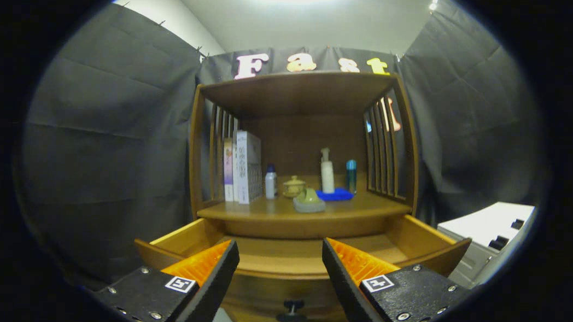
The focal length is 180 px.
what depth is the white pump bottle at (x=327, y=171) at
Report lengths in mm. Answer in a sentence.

The camera is separated from the white pump bottle at (x=327, y=171) by 616mm.

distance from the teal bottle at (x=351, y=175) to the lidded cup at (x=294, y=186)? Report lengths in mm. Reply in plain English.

Straight-line distance, the teal bottle at (x=351, y=175) to the lidded cup at (x=294, y=186): 203mm.

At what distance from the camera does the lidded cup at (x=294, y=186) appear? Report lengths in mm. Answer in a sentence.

The camera is separated from the lidded cup at (x=294, y=186) by 591mm.

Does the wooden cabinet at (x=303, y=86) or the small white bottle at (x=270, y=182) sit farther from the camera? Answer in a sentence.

Depth comparison of the wooden cabinet at (x=303, y=86) and the small white bottle at (x=270, y=182): the farther is the small white bottle.

